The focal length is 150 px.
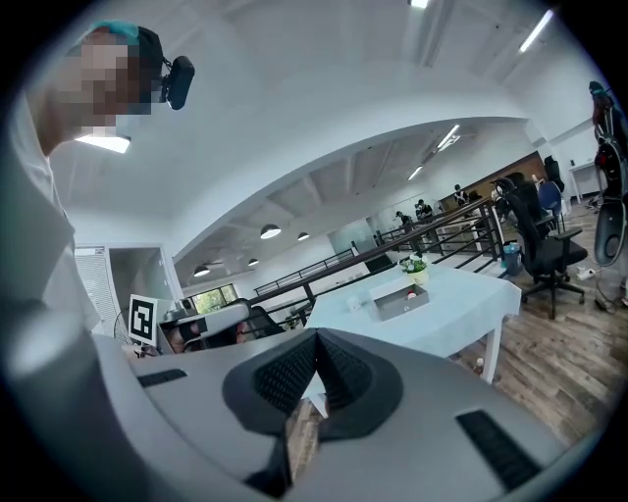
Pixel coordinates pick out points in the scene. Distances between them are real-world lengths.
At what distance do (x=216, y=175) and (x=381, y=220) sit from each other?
254.56 inches

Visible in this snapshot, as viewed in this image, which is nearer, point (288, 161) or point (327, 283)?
point (288, 161)

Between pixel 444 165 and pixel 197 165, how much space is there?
6.858 metres

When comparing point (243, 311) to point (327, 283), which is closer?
point (243, 311)

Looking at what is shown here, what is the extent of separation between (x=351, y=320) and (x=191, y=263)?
5610 millimetres

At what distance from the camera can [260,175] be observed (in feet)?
5.491

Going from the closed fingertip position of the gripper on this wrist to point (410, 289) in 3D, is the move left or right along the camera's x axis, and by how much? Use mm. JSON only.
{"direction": "right", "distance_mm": 513}

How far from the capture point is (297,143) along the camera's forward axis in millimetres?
1576

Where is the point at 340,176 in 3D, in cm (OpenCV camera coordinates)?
(83.2, -262.4, 475.8)

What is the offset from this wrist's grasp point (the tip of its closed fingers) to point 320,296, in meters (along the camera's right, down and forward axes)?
(0.053, 0.406, 1.401)

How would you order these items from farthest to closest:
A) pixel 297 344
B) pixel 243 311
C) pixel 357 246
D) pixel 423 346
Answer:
1. pixel 357 246
2. pixel 423 346
3. pixel 243 311
4. pixel 297 344

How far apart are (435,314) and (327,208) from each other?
6.392 m

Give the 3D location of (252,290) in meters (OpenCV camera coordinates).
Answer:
(-3.092, 1.861, 6.801)

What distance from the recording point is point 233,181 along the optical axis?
1737 mm

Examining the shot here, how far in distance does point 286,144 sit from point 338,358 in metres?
2.114

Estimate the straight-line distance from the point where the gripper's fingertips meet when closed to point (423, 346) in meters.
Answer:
0.511

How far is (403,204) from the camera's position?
238.10 inches

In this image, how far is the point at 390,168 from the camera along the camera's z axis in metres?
4.904

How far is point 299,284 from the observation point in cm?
172.7

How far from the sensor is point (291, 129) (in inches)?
61.73

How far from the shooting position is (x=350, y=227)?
671.9 centimetres

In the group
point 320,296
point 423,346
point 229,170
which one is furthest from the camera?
point 229,170

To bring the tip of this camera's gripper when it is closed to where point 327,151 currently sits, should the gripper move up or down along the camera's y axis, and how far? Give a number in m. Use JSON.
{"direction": "up", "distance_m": 1.241}

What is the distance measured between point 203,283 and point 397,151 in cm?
847.8

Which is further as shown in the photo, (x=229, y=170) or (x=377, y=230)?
(x=377, y=230)

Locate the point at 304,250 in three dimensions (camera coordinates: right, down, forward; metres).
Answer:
(-0.517, -0.101, 6.771)

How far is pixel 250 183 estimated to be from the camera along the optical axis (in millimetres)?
1702
